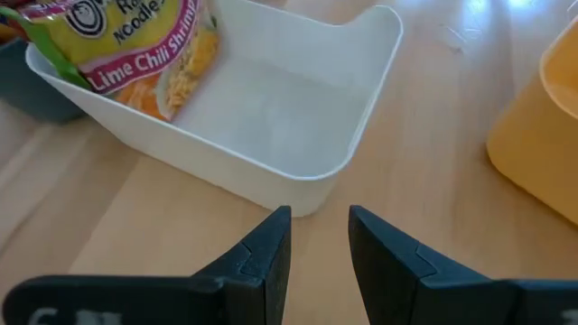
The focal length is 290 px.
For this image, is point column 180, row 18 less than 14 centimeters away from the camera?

No.

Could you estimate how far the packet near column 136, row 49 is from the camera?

18.4 centimeters.

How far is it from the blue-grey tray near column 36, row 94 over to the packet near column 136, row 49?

8.6 centimeters.

